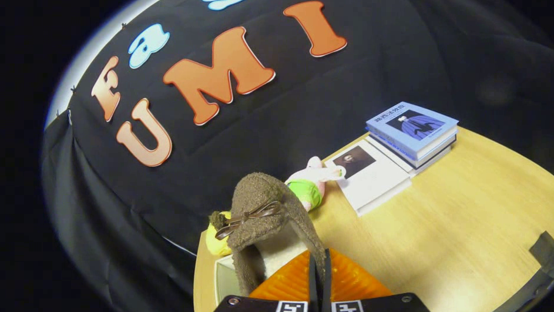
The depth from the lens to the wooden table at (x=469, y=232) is nineteen centimetres.
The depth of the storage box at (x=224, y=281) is thirty centimetres.
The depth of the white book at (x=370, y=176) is forty-five centimetres.
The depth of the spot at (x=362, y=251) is thirty-three centimetres.
